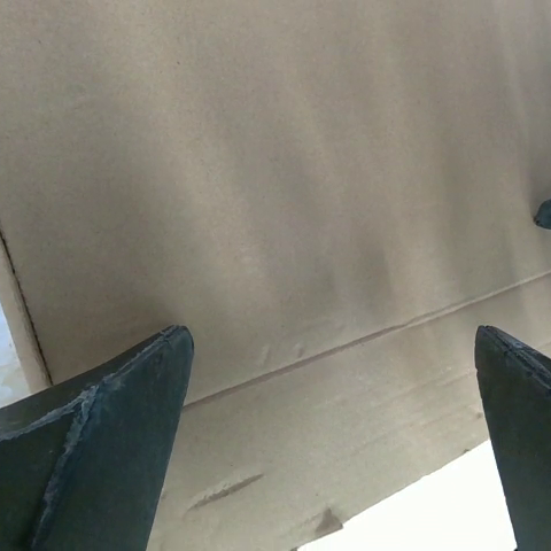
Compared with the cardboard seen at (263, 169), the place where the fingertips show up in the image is lower.
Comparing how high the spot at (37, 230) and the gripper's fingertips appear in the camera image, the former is higher.
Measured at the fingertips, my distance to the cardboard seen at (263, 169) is 2.3 in.
